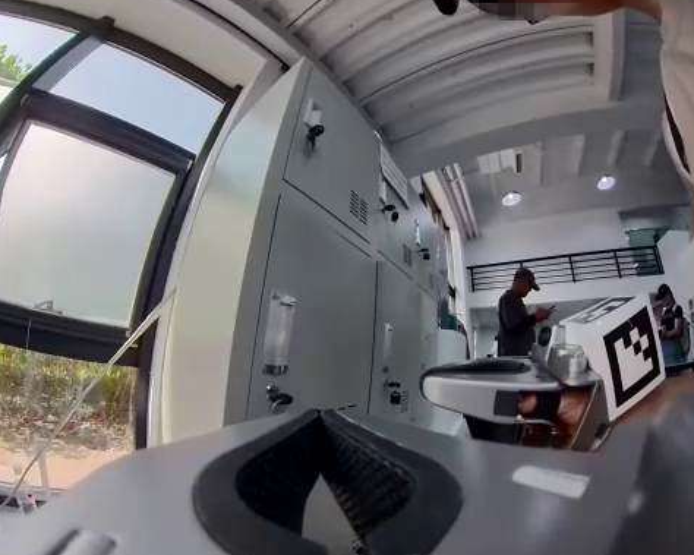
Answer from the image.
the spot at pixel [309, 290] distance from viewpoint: 33 centimetres
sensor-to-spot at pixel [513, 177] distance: 520 centimetres
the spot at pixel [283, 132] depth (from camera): 34 centimetres
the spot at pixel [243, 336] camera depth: 23 centimetres
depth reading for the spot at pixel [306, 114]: 40 centimetres
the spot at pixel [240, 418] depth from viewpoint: 21 centimetres
